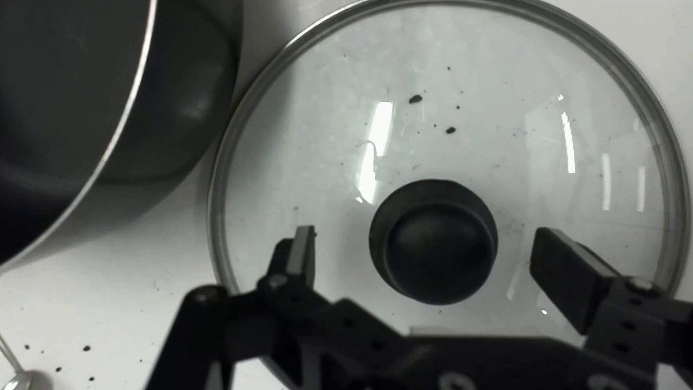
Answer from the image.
How much depth separates the spot at pixel [595, 366] from the spot at pixel [495, 110]?
=> 14 cm, approximately.
From the camera, how far is the spot at pixel [382, 39]?
=> It's 21 cm away.
The spot at pixel [553, 288] closer than the spot at pixel [409, 333]?
=> Yes.
So how far away from us is the spot at pixel [475, 350] in this picture?
=> That's 9 cm.
I'd like the distance from the camera to the spot at pixel [455, 346].
=> Somewhere near 9 cm.
Let me check the distance from the spot at pixel [595, 366] to the spot at pixel [553, 288].
=> 8 cm or so.
What is the direct line distance between the spot at pixel [409, 333] and the spot at pixel [455, 346]?
=> Roughly 15 cm.
